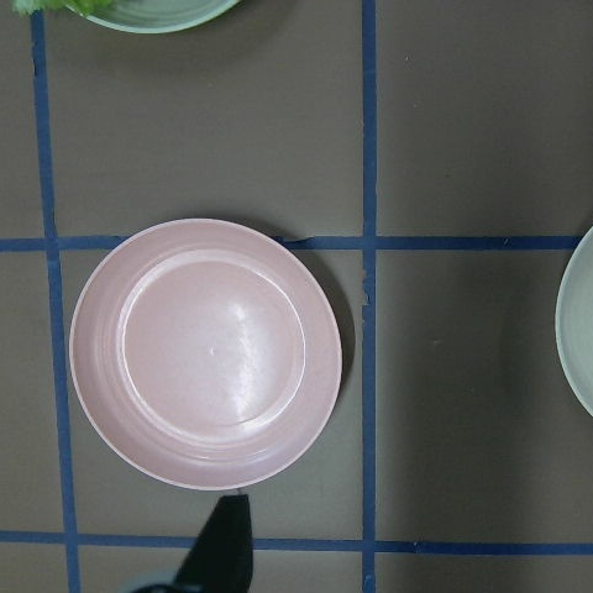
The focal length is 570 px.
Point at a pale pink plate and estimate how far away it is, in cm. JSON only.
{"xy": [205, 349], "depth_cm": 44.3}
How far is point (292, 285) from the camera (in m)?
0.431
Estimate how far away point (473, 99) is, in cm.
41.4
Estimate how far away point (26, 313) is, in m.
0.448
